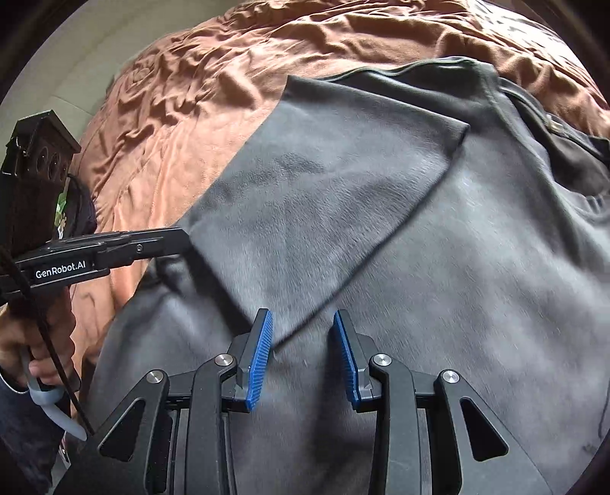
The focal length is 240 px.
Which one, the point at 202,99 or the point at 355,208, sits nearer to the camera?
the point at 355,208

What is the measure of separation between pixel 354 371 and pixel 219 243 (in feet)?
0.302

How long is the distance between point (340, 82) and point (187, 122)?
184mm

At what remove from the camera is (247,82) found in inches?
7.91

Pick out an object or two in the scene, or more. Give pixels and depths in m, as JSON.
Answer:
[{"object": "shirt", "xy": [439, 247], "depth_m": 0.089}, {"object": "blanket", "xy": [228, 76], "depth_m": 0.214}]

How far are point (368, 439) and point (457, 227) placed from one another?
9.4 centimetres

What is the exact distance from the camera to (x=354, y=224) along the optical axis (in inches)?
4.05

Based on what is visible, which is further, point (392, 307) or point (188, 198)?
point (188, 198)

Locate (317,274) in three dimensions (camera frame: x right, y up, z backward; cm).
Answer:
(0.6, -0.7, -10.2)

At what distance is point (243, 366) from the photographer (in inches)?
2.77

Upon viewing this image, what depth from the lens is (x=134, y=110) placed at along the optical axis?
308 millimetres

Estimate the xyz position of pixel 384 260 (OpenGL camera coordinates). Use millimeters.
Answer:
(33, -1, -95)

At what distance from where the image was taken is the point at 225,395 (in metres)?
0.062

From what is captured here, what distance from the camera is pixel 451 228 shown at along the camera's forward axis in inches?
3.51

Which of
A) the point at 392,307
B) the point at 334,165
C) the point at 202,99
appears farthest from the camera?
the point at 202,99

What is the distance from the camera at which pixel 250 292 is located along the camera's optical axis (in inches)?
4.21

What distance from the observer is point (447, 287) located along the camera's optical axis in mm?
82

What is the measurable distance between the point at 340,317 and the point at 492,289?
6.4cm
